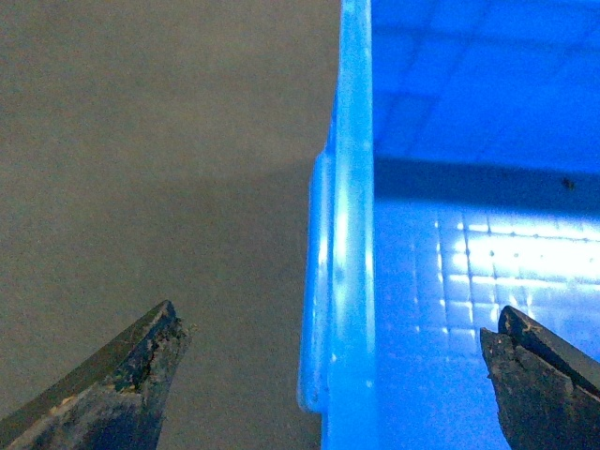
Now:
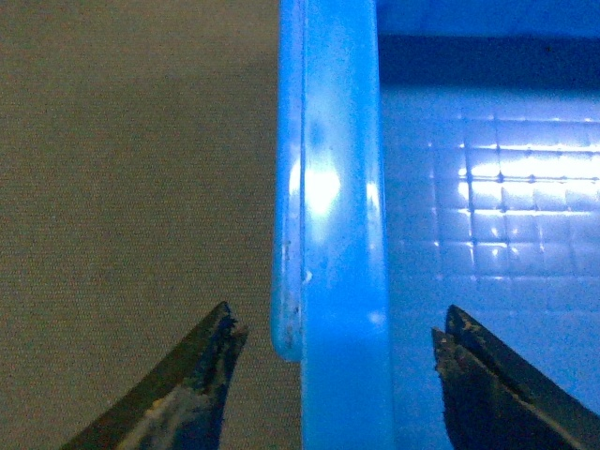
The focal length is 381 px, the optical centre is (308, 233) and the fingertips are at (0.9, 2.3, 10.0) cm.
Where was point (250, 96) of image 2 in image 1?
[270, 198]
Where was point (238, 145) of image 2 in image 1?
[258, 237]
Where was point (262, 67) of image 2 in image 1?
[280, 175]
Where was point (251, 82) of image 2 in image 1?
[271, 187]
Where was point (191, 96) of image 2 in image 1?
[223, 195]
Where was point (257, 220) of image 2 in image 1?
[270, 301]
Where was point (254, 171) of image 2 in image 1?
[269, 259]
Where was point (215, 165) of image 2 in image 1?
[238, 253]
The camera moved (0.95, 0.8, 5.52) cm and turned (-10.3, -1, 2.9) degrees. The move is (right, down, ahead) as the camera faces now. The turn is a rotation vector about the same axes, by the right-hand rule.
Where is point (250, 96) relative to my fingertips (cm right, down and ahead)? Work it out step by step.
Match in image 1: (270, 198)
Lens distortion: small
With the camera's turn undone = (270, 198) rotated by (10.3, 1, -2.9) degrees = (272, 129)
Disparity in y = 129 − 96 = 33 px
Pixels from centre = 129 − 233 = -104 px
Depth = (focal length × move down − pixels from centre × move ahead) ÷ disparity = (381 × 0.8 − (-104) × 5.52) ÷ 33 = (304.8 − (-574.08)) ÷ 33 = 878.88 ÷ 33 = 26.6 cm
Right of the camera = (x − centre x) × depth ÷ focal length = (250 − 308) × 26.6 ÷ 381 = -4.0 cm
Down from the camera = (y − centre y) × depth ÷ focal length = (96 − 233) × 26.6 ÷ 381 = -9.6 cm
Offset = (right, down, depth) − fingertips = (-4.0, -9.6, 26.6) − (0.9, 2.3, 10.0) = (-4.9, -11.9, 16.6) cm
Is that point where the fingertips would close? no
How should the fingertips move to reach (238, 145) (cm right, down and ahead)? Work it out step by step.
Match in image 1: (258, 237)
Lens distortion: small
With the camera's turn undone = (258, 237) rotated by (10.3, 1, -2.9) degrees = (263, 170)
Disparity in x = 263 − 238 = 25 px
Pixels from centre = 263 − 308 = -45 px
Depth = (focal length × move right − pixels from centre × move ahead) ÷ disparity = (381 × 0.95 − (-45) × 5.52) ÷ 25 = (361.95 − (-248.4)) ÷ 25 = 610.35 ÷ 25 = 24.4 cm
Right of the camera = (x − centre x) × depth ÷ focal length = (238 − 308) × 24.4 ÷ 381 = -4.5 cm
Down from the camera = (y − centre y) × depth ÷ focal length = (145 − 233) × 24.4 ÷ 381 = -5.6 cm
Offset = (right, down, depth) − fingertips = (-4.5, -5.6, 24.4) − (0.9, 2.3, 10.0) = (-5.4, -7.9, 14.4) cm
Is that point where the fingertips would close? no
